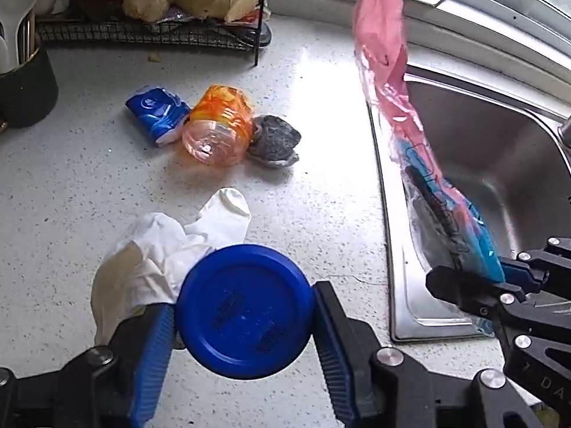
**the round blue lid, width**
1.6 inches

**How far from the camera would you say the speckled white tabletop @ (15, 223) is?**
11.5 inches

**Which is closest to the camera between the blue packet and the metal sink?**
The blue packet

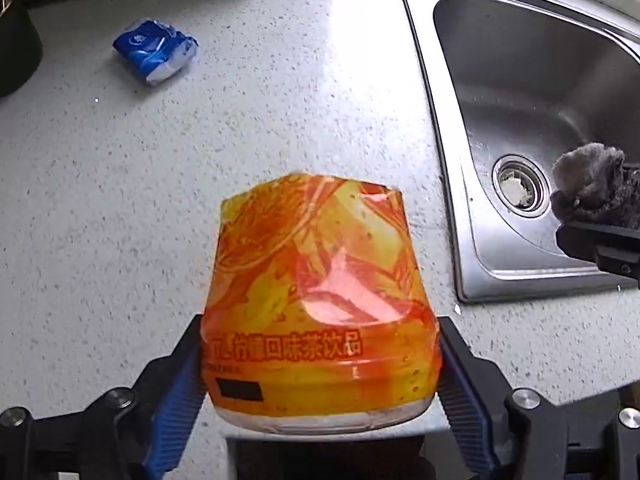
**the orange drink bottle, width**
2.4 inches

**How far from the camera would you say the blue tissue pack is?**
10.5 inches

